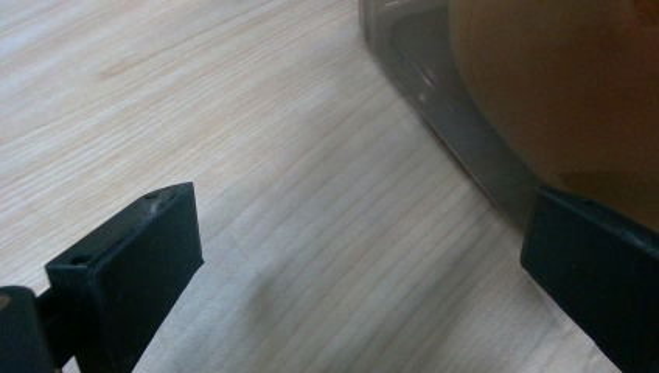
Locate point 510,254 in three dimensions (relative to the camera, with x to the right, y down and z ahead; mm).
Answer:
(66, 25, 123)

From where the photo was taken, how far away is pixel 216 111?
6.05 inches

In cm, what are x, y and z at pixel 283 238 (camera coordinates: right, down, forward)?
(-1.7, 1.9, 12.7)

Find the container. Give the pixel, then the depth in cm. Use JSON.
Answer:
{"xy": [435, 101], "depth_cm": 14.8}

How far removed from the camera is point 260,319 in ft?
0.378

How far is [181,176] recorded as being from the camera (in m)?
0.140

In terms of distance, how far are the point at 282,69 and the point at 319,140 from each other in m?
0.046

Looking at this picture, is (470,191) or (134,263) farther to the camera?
(470,191)

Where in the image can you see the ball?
(561, 86)

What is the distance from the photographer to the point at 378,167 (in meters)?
0.139

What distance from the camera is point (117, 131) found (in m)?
0.150

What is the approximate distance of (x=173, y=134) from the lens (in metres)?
0.149

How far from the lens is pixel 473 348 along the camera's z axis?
0.360 feet

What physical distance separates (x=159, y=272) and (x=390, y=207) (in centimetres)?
8.5

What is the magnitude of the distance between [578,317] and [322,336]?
2.85 inches

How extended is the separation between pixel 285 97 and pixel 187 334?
0.344 ft

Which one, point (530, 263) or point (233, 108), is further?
point (233, 108)

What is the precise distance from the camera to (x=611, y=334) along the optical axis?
0.069m

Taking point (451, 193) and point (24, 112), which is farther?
point (24, 112)
